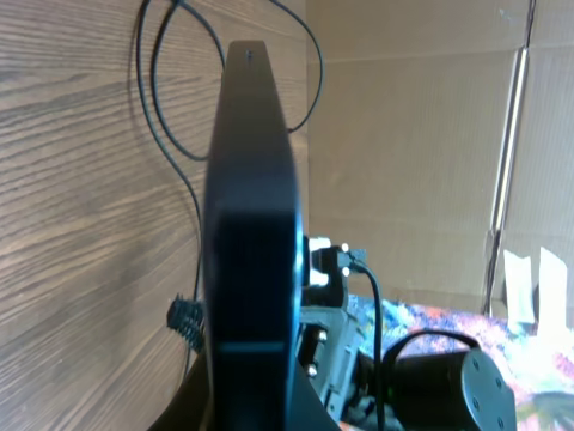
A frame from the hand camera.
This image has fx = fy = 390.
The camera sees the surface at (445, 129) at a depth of 89.6 cm.
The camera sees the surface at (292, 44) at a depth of 83.0 cm.
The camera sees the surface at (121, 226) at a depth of 38.1 cm.
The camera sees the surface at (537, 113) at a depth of 83.6 cm.
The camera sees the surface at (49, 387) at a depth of 31.1 cm.
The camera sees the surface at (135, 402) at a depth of 42.1 cm.
